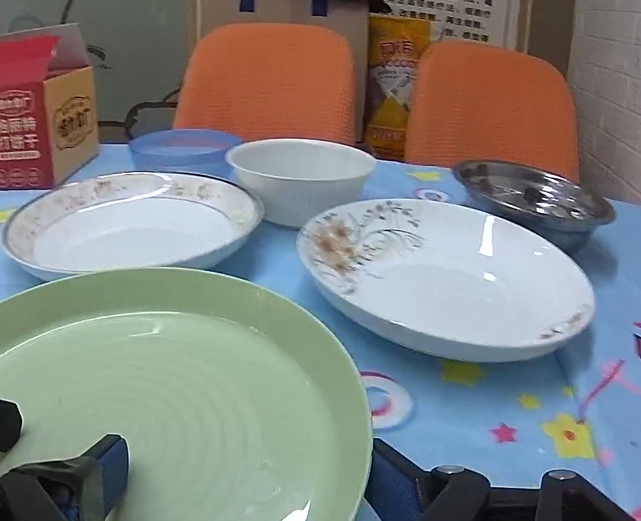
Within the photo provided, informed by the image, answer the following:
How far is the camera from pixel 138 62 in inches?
56.91

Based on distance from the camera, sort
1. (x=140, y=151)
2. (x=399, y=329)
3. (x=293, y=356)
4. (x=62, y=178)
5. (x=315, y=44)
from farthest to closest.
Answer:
(x=315, y=44) → (x=62, y=178) → (x=140, y=151) → (x=399, y=329) → (x=293, y=356)

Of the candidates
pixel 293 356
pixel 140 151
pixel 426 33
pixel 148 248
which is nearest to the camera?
pixel 293 356

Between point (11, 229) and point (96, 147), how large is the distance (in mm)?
270

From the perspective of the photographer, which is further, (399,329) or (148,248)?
(148,248)

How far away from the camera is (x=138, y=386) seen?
0.527 feet

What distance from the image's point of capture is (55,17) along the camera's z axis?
1.379 meters

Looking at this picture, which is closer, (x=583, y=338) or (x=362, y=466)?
(x=362, y=466)

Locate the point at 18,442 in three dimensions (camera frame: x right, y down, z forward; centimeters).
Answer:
(-9.6, 5.7, 13.5)

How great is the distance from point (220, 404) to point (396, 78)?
123.7cm

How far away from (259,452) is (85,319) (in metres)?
0.094

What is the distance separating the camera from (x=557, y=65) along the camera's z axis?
50.79 inches

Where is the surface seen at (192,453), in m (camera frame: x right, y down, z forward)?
(-0.037, 0.057, 0.140)

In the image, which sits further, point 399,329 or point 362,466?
point 399,329

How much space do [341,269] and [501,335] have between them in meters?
0.103

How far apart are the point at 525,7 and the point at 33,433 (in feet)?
4.929

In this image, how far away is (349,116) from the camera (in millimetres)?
927

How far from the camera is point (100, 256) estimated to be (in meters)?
0.318

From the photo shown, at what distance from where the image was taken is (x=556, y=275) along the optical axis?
30.3 centimetres

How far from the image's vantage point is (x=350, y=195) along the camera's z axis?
1.195 feet

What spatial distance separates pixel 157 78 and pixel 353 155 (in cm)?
127.2

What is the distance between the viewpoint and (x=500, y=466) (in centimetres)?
19.0

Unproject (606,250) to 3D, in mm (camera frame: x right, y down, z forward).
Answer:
(260, -16, 411)
